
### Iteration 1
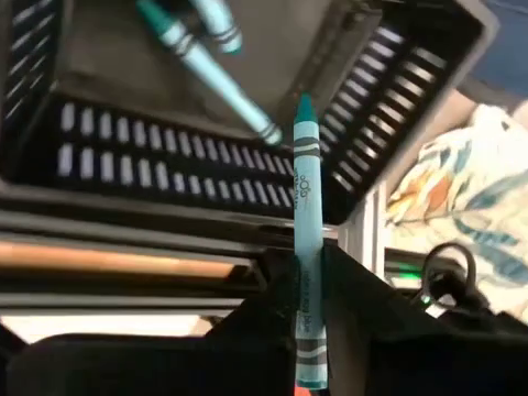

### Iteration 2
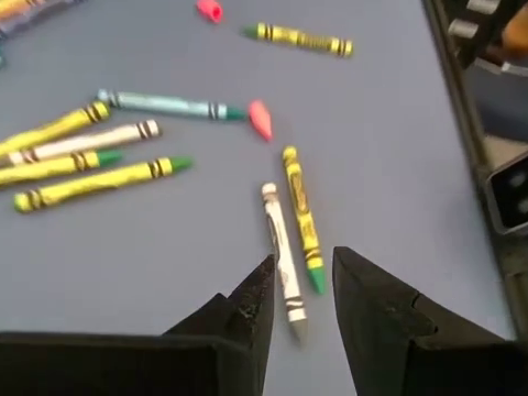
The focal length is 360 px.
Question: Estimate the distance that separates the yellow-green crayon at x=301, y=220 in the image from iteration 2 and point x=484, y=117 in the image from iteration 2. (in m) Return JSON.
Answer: {"value_m": 0.898}

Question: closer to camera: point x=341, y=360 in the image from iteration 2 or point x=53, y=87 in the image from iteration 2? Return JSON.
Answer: {"value": "point x=341, y=360 in the image from iteration 2"}

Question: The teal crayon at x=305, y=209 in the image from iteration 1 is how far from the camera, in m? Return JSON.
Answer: {"value_m": 0.105}

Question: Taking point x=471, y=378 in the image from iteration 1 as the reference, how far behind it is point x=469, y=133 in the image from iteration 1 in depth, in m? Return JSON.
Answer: {"value_m": 1.663}

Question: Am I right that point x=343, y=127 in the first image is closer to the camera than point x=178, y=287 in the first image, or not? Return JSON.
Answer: {"value": true}

